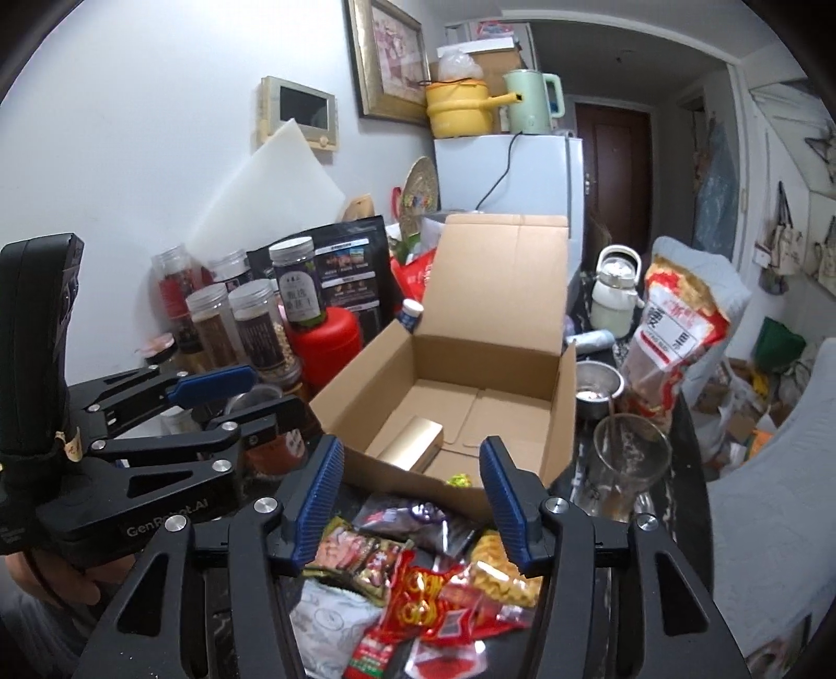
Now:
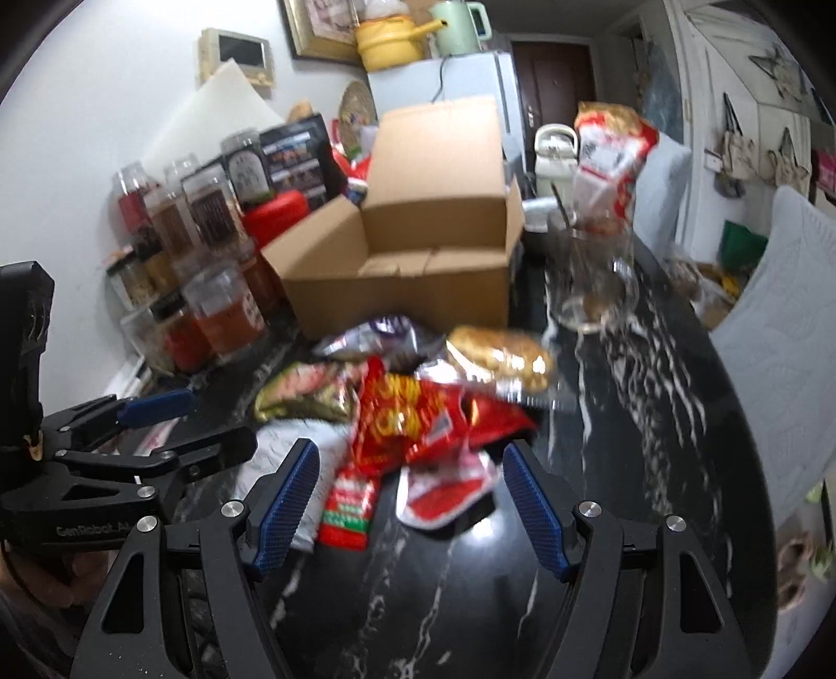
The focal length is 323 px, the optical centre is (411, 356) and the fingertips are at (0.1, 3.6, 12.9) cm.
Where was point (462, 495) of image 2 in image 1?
[457, 670]
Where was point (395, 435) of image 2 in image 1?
[415, 624]
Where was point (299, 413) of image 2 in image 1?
[337, 581]
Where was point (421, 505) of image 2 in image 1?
[425, 667]
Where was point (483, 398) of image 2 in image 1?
[490, 609]
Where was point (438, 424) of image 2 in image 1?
[450, 625]
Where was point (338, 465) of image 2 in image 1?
[366, 629]
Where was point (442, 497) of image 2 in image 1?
[442, 667]
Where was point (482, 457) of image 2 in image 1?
[477, 645]
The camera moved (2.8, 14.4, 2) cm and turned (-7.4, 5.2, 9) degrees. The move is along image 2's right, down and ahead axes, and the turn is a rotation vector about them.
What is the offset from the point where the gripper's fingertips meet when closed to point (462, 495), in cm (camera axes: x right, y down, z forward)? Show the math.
In image 1: (457, 670)
Lens distortion: too large to triangulate
Estimated depth ≈ 18.5 cm
Right of the camera ≈ 3.1 cm
Down from the camera ≈ 8.6 cm
Offset = (right, down, depth) − fingertips = (3.1, 8.6, 18.5) − (0.1, 3.6, 12.9) = (3.0, 5.0, 5.6) cm
Is that point where the fingertips would close? no
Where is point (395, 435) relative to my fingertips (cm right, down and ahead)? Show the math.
In image 1: (415, 624)
Lens distortion: too large to triangulate
Estimated depth ≈ 21.2 cm
Right of the camera = (x − centre x) × depth / focal length = (395 − 411) × 21.2 / 323 = -1.1 cm
Down from the camera = (y − centre y) × depth / focal length = (435 − 356) × 21.2 / 323 = 5.2 cm
Offset = (right, down, depth) − fingertips = (-1.1, 5.2, 21.2) − (0.1, 3.6, 12.9) = (-1.2, 1.6, 8.3) cm
Is that point where the fingertips would close? no
